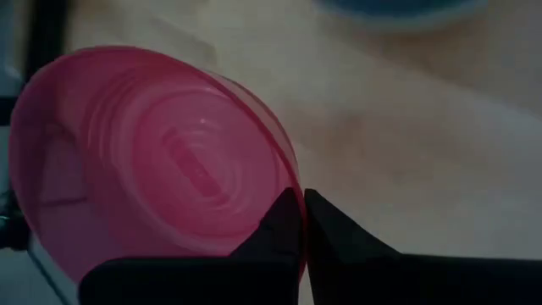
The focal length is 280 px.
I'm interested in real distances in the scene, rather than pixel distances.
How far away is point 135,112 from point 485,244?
224 millimetres

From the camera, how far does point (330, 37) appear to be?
0.710 ft

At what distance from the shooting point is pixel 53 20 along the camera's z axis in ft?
1.32

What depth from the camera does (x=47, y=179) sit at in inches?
5.24

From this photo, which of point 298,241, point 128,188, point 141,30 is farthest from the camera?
point 141,30

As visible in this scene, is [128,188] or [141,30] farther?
[141,30]

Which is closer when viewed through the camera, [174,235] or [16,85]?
[174,235]

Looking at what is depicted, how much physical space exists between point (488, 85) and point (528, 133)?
36mm

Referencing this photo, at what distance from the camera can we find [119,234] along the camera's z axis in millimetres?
141

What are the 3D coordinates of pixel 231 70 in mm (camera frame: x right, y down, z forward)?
(-39, -81, 267)

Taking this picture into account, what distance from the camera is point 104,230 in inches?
5.51

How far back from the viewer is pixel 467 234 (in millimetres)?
180

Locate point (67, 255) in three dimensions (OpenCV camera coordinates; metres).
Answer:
(-0.100, 0.050, 0.133)

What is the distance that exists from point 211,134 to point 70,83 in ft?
0.22

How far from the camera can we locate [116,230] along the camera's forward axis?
141 millimetres

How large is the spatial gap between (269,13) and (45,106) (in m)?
0.19

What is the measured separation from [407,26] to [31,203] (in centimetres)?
24.5

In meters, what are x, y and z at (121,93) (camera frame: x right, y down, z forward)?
(-0.072, -0.029, 0.130)

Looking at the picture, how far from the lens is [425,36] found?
0.606 feet

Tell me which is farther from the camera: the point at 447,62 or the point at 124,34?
the point at 124,34

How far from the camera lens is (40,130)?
12.7 centimetres

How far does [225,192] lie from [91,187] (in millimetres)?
71

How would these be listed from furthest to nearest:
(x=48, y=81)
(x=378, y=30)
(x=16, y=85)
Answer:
(x=16, y=85) → (x=378, y=30) → (x=48, y=81)
